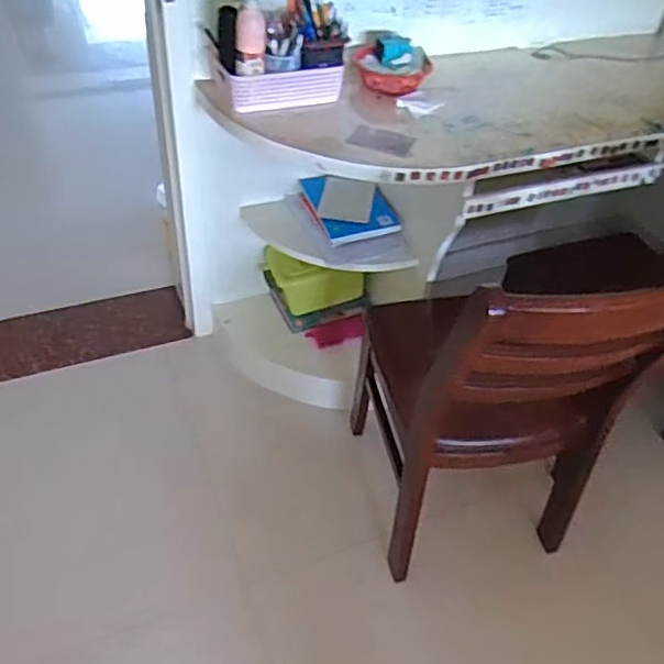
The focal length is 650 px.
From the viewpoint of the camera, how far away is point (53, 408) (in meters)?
1.791

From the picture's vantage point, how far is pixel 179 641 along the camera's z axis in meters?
1.349

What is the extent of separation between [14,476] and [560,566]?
1.369 m

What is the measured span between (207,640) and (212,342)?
0.822m

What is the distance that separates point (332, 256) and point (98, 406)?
0.787m

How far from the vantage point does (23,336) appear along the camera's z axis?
1.889m

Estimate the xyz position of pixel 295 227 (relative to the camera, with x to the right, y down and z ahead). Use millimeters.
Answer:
(-94, -269, 1660)

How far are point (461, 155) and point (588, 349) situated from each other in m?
0.491

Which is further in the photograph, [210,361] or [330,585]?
[210,361]

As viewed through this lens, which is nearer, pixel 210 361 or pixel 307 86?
pixel 307 86

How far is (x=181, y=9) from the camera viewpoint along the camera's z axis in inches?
52.01

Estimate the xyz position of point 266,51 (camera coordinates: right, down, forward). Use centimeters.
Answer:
(-13.0, -55.9, 129.2)

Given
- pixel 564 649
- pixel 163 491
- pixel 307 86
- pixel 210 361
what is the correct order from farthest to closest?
1. pixel 210 361
2. pixel 163 491
3. pixel 564 649
4. pixel 307 86

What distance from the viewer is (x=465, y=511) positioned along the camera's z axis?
1.584 metres

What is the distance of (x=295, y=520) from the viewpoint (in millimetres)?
1622

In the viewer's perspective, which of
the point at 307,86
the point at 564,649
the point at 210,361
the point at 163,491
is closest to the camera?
the point at 307,86

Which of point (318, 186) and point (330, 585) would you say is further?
point (318, 186)

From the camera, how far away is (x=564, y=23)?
164.3 cm

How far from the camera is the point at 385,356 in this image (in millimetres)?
1397

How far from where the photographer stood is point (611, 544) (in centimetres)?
190.6

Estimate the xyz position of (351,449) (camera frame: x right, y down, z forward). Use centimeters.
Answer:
(5.1, 31.3, 173.4)

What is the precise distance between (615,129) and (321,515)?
3.761 ft

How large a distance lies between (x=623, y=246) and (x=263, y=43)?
0.929 m
